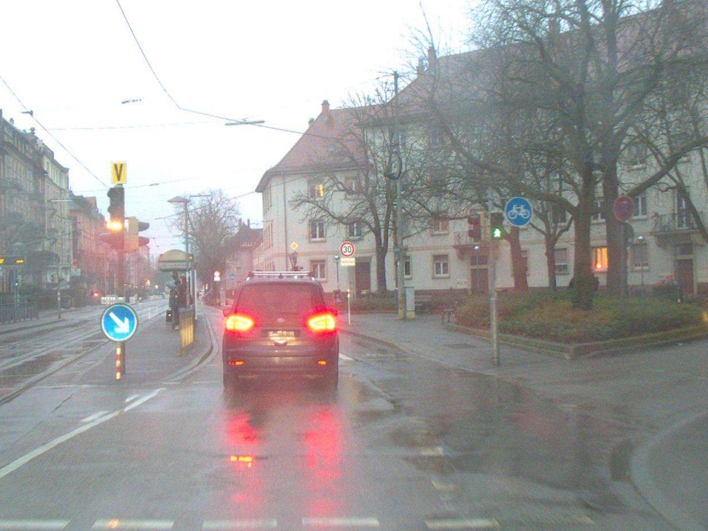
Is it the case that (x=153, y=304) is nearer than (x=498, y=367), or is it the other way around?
(x=153, y=304)

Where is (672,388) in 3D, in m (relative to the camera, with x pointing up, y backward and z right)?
(-1.63, -13.12, 4.42)

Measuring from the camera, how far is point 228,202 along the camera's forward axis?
16.6 m

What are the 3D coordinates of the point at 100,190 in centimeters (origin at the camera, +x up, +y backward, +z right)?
(130, -1664, -465)

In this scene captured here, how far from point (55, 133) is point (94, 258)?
2374 millimetres

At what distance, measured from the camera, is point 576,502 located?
6671 mm

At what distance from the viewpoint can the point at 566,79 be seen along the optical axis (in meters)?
23.6

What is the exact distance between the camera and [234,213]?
1627 cm

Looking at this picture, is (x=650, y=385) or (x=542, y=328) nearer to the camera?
(x=650, y=385)

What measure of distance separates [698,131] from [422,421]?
20.2 m

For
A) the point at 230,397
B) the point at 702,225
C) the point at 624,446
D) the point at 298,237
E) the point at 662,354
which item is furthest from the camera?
the point at 298,237

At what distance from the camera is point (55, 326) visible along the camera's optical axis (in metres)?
15.4

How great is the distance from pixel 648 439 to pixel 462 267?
2308 inches

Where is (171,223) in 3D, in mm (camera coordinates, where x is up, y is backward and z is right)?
(713, -16338, -3270)

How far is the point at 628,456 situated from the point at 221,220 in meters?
9.44

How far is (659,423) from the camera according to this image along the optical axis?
10.3 meters

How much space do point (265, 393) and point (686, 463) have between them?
690 centimetres

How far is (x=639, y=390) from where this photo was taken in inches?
509

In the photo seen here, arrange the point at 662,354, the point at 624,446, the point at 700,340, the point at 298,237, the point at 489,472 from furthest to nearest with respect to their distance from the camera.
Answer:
the point at 298,237 → the point at 700,340 → the point at 662,354 → the point at 624,446 → the point at 489,472

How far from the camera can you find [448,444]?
899 cm

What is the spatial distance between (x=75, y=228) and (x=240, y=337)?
4.09 meters

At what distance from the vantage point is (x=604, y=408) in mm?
11554

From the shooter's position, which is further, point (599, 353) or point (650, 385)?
point (599, 353)
